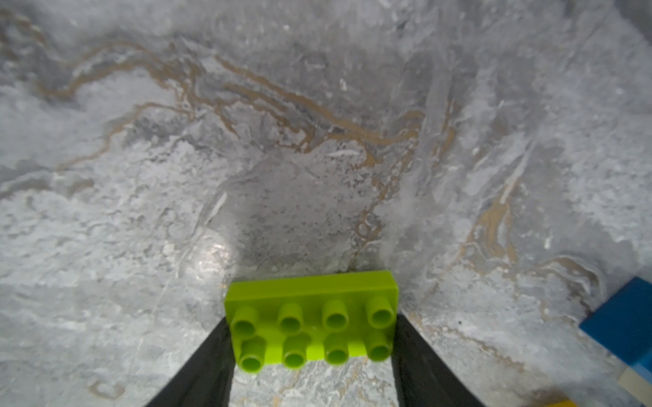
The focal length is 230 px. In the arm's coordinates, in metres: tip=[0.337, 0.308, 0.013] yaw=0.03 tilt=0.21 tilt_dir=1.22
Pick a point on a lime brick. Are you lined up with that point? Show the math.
Lime brick: pixel (311, 316)
Where the gripper would land: (317, 329)
Error right in the picture ≈ -0.003 m
Error up in the picture ≈ 0.013 m
Picture right, in the arm's axes = (cos(yaw), sin(yaw)) = (cos(0.03), sin(0.03)) = (1.000, 0.030)
Picture up, in the arm's axes = (-sin(yaw), cos(yaw)) = (-0.030, 1.000)
Move = error right × picture right + error up × picture up = -0.003 × (1.000, 0.030) + 0.013 × (-0.030, 1.000) = (-0.003, 0.013) m
New position = tip + move = (0.337, 0.308) + (-0.003, 0.013) = (0.334, 0.321) m
Length of the move = √((-0.003)² + 0.013²) = 0.013 m
Lined up (within 0.02 m)? 0.013 < 0.02, so yes
